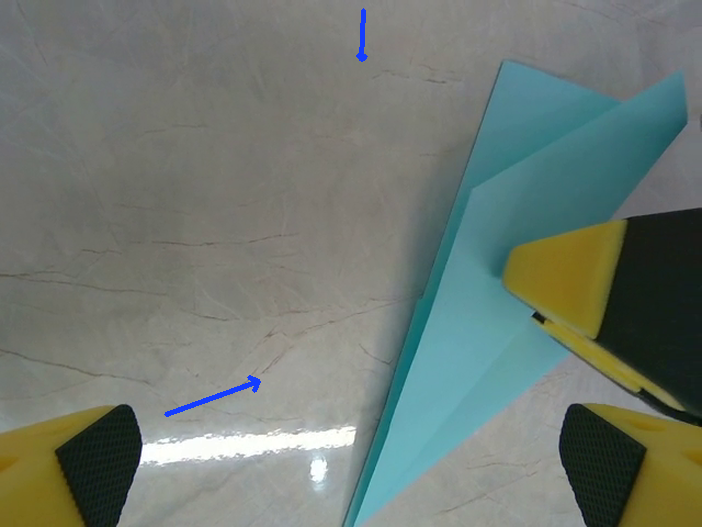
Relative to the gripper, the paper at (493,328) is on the right.
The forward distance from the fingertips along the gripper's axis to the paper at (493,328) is 6.9 cm.
